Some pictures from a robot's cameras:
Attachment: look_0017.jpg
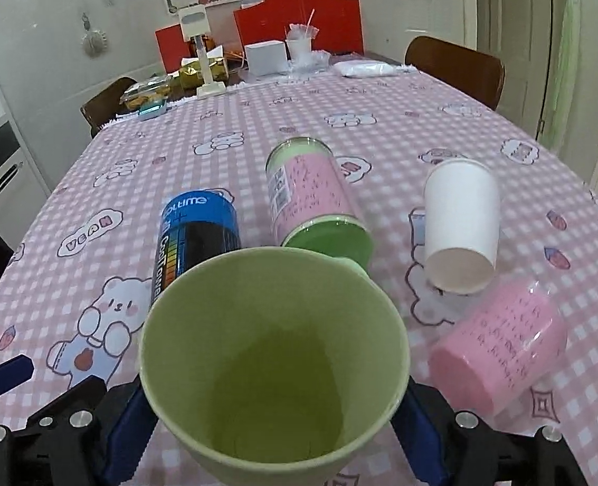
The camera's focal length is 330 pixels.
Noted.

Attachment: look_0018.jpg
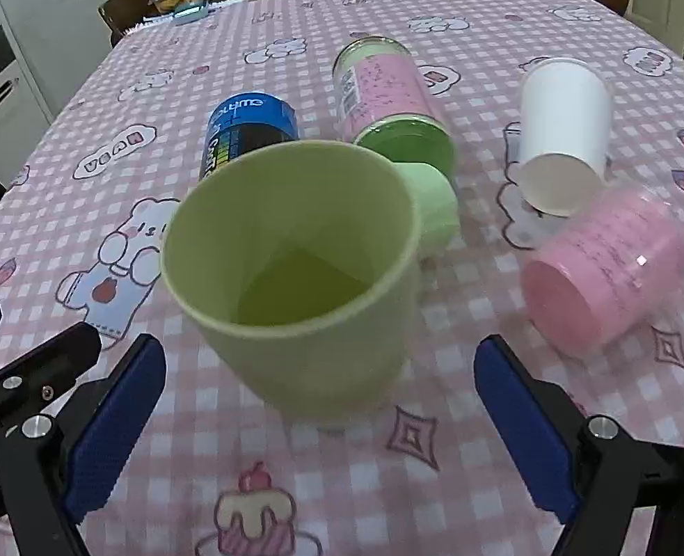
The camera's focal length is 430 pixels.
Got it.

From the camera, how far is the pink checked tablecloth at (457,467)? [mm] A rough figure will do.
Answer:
about 168 millimeters
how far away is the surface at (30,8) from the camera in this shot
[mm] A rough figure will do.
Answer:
about 940 millimeters
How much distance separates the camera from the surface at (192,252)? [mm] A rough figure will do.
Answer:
about 136 millimeters
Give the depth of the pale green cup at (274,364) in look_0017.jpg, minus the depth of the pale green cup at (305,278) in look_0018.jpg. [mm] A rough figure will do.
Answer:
-33 millimeters
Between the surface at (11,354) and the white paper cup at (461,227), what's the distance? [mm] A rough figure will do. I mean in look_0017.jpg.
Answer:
about 403 millimeters
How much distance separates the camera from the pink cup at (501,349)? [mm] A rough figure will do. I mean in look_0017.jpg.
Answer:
about 132 millimeters
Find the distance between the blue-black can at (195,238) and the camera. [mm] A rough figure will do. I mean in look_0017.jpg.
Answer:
about 201 millimeters
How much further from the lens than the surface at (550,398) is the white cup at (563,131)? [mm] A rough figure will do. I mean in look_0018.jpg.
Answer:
about 122 millimeters
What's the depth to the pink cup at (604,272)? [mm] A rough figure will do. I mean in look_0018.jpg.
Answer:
about 152 millimeters
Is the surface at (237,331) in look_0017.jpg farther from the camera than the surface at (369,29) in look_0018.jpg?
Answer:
no
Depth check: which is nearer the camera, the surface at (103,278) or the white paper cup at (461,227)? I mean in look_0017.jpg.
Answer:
the white paper cup at (461,227)
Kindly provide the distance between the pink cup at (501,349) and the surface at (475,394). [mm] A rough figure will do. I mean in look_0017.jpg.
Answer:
about 26 millimeters
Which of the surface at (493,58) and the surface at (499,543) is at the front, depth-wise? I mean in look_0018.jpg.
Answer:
the surface at (499,543)
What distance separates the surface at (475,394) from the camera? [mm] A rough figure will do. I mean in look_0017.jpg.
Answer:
about 133 millimeters
